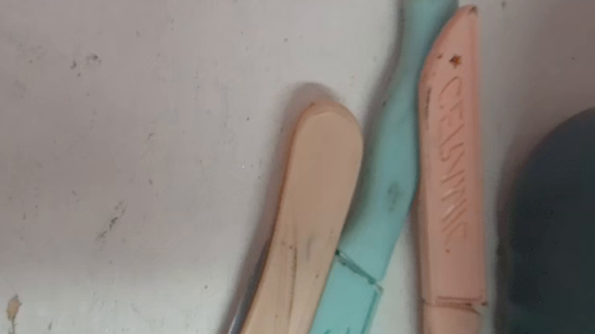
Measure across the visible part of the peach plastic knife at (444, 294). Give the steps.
Actual size ≈ 2.0 cm
Opposite edges: (422, 295), (486, 294)
Apparent size = √((486 - 422)² + (295 - 294)²) = 64 px
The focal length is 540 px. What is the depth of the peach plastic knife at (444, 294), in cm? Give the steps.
Depth = focal length · actual size / apparent size = 540 · 2.0 / 64 = 16.9 cm
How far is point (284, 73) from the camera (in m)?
0.165
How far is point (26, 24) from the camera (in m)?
0.150
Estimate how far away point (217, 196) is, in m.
0.162
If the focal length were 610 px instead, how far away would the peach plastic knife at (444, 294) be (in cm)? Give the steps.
Depth = focal length · actual size / apparent size = 610 · 2.0 / 64 = 19.1 cm
